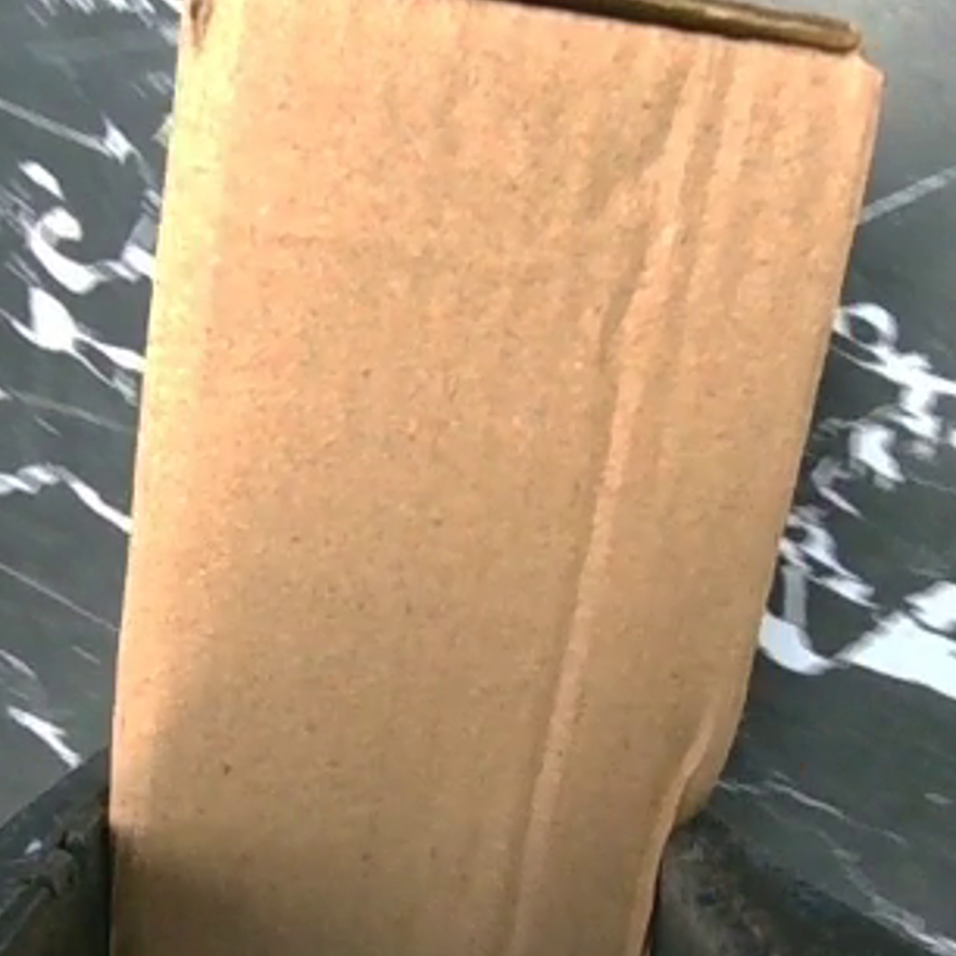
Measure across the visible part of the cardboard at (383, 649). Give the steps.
Real span ~ 5.2 cm
Edges: (124, 626), (743, 683)
Span in the image = sqrt((743 - 124)**2 + (683 - 626)**2) = 622 px
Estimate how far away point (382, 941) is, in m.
0.121
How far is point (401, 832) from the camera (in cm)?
11.8
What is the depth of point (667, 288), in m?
0.102
